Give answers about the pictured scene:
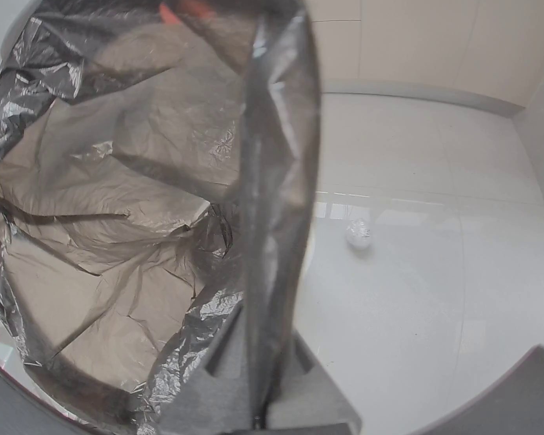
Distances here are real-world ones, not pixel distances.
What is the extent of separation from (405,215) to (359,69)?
523 millimetres

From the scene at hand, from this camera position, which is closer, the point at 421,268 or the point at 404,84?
the point at 421,268

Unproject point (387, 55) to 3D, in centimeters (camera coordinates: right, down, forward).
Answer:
(40.5, -52.4, 50.3)

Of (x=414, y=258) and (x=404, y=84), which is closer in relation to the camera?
(x=414, y=258)

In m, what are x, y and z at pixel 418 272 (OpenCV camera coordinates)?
(0.394, 0.155, 0.480)

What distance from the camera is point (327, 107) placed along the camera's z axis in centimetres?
73.7

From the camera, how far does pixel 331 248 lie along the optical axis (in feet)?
1.822

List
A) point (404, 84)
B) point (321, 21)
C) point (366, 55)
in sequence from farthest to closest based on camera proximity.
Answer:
point (404, 84) > point (366, 55) > point (321, 21)

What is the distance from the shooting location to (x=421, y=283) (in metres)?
0.470

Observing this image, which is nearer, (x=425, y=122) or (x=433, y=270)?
(x=433, y=270)

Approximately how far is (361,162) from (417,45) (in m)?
0.447

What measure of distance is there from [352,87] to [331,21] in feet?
1.018

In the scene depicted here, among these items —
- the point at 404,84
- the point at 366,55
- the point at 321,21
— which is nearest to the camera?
the point at 321,21

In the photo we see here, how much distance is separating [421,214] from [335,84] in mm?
591

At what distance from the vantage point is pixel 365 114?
0.691 metres

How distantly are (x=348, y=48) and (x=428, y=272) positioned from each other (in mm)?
725

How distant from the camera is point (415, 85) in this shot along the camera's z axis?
595mm

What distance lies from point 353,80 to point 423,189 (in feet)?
1.567

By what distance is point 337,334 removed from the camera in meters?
0.474

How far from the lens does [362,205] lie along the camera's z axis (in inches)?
22.72

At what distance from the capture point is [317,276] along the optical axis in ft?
1.760

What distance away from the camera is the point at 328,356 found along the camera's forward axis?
0.457m

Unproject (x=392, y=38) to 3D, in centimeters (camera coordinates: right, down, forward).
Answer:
(40.0, -54.5, 43.9)
